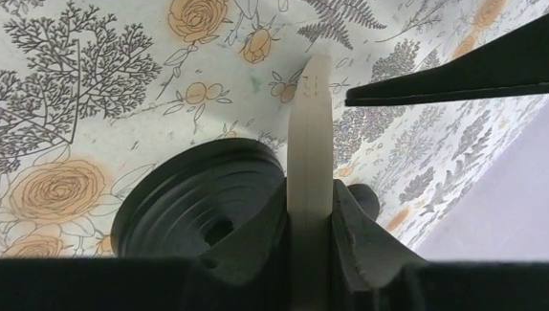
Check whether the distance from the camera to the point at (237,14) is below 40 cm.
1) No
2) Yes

2

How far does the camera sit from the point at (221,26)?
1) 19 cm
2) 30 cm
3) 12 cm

1

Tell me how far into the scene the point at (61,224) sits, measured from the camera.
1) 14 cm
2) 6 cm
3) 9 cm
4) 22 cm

4

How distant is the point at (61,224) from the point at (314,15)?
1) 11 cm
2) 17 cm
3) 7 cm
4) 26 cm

2

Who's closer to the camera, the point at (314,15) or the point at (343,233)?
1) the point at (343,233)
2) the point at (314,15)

1

